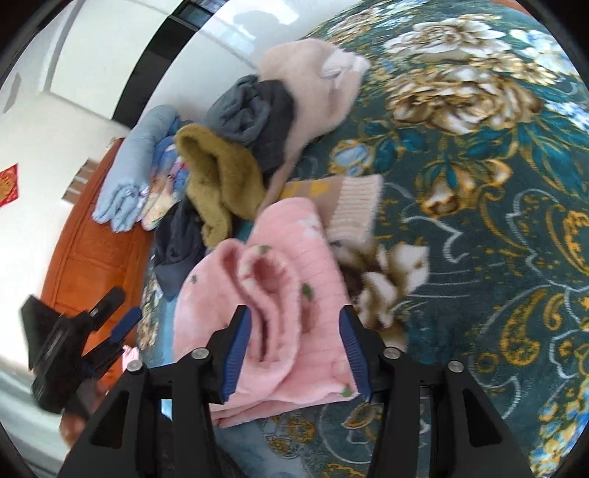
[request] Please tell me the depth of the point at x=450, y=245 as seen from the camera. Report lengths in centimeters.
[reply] Looks like 16.3 cm.
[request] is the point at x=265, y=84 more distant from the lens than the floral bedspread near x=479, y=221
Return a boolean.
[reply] true
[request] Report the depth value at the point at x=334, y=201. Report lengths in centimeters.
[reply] Around 26.6 cm.
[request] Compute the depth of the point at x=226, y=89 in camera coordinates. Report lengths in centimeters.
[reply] 126.6 cm or so.
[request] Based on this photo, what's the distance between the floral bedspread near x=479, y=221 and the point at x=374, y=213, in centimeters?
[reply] My estimate is 11.1 cm.
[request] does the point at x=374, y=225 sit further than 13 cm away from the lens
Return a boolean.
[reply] true
